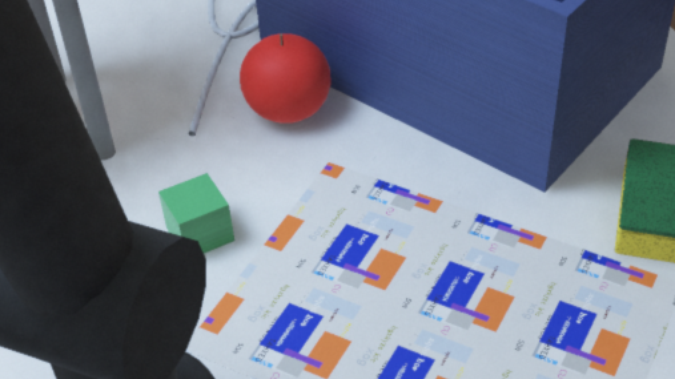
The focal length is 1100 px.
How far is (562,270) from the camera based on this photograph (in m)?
0.801

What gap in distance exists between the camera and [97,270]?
1.797 feet

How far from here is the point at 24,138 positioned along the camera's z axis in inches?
18.30

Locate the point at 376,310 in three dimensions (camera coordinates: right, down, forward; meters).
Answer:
(0.028, 0.087, 0.782)

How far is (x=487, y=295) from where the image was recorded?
2.582ft

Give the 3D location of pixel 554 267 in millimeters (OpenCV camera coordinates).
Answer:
(161, 58, 803)

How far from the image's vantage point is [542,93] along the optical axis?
79.8 cm

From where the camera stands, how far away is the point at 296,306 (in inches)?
31.04

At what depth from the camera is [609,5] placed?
0.795m

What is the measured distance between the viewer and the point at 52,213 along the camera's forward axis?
50.2 centimetres

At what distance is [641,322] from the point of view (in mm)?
763

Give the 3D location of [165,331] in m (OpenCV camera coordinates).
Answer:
(-0.092, 0.077, 0.597)
